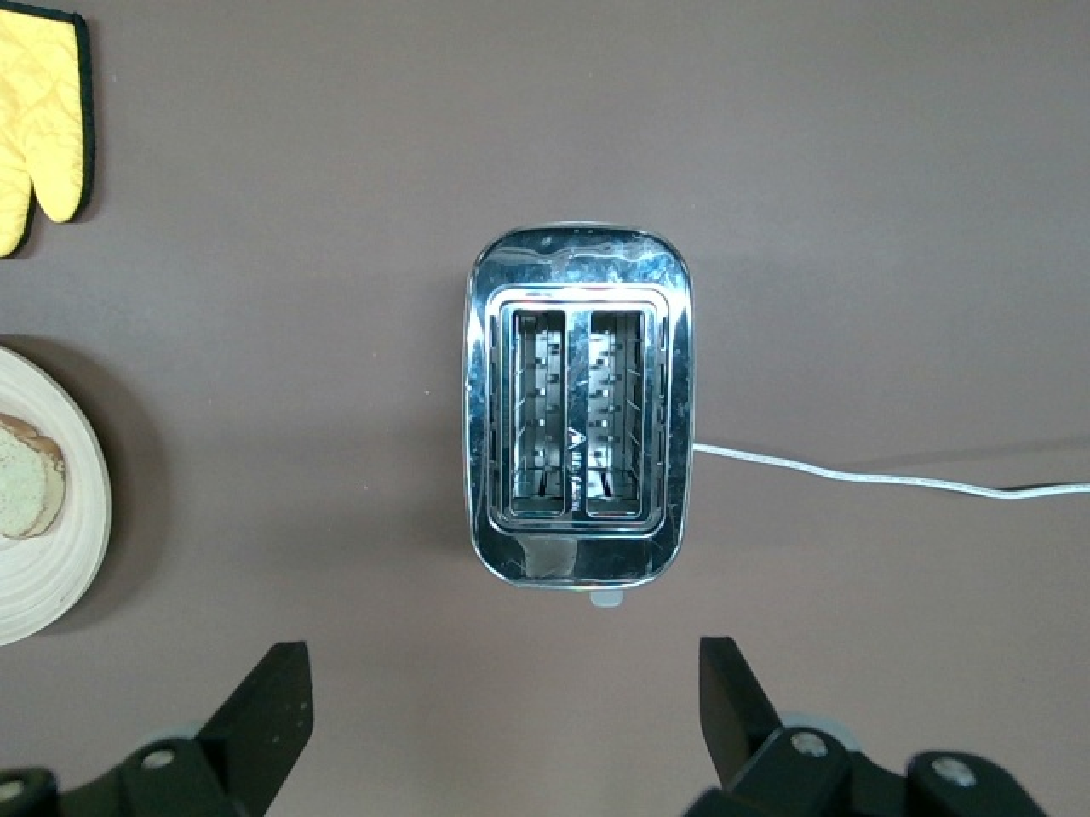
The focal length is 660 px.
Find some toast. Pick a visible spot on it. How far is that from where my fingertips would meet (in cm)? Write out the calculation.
Where the fingertips would meet: at (505, 651), depth ≈ 16.4 cm
Toast: at (26, 475), depth ≈ 61.4 cm
Ahead = object depth - fingertip depth = 61.4 - 16.4 = 45.0 cm
Right of the fingertips ≈ -48.1 cm
Down from the fingertips ≈ 0.1 cm
Straight-line distance = √(ahead² + right² + down²) = √(45.0² + (-48.1)² + 0.1²) = 65.9 cm
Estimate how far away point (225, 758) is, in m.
0.114
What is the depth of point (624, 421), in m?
0.481
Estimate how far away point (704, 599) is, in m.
0.644
